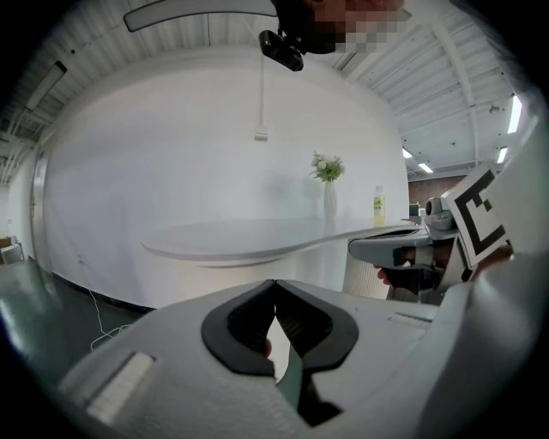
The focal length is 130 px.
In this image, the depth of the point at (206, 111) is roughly 67.0 cm.
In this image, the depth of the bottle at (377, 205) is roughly 60.5 cm.
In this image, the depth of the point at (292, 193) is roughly 84.7 cm.
